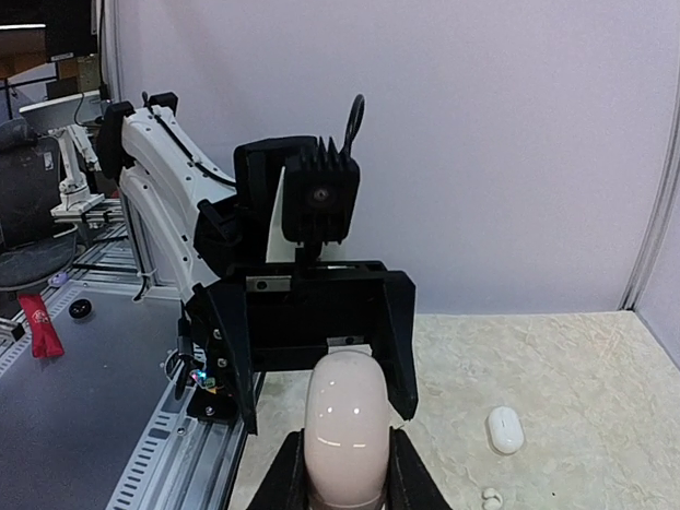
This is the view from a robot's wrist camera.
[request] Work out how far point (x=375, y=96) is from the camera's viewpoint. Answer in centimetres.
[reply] ~52.7 cm
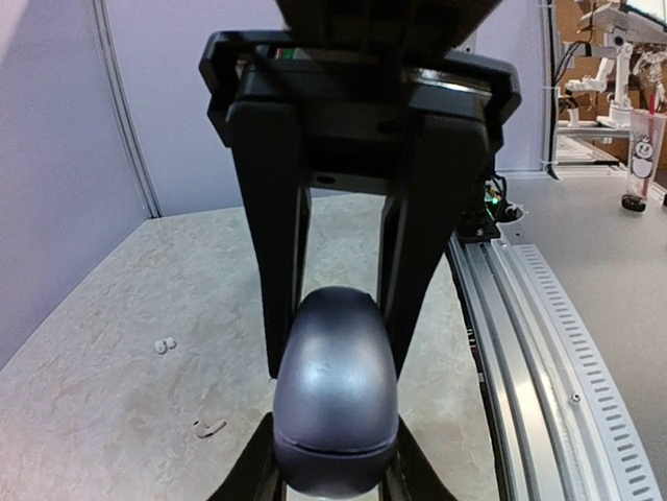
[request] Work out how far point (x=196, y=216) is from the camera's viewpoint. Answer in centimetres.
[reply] ~80.6 cm
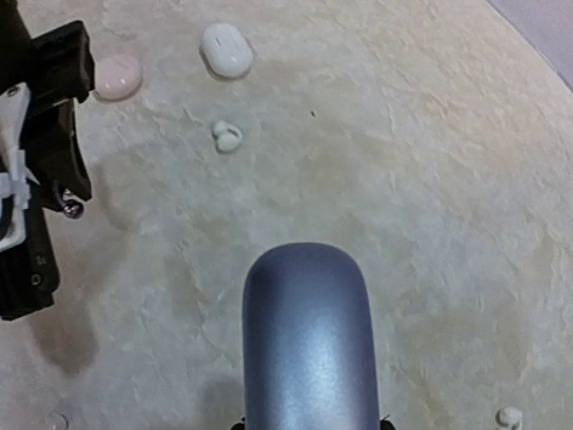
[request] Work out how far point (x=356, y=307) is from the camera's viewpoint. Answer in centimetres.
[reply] ~8.0 cm
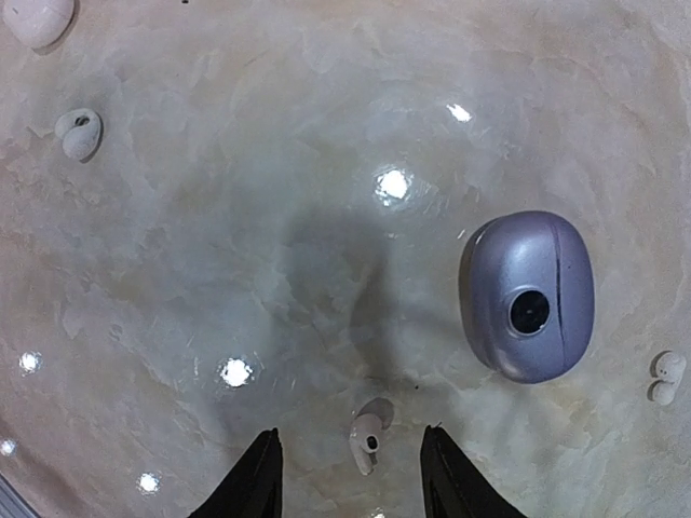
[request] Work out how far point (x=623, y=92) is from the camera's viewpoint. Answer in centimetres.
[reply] ~12.6 cm
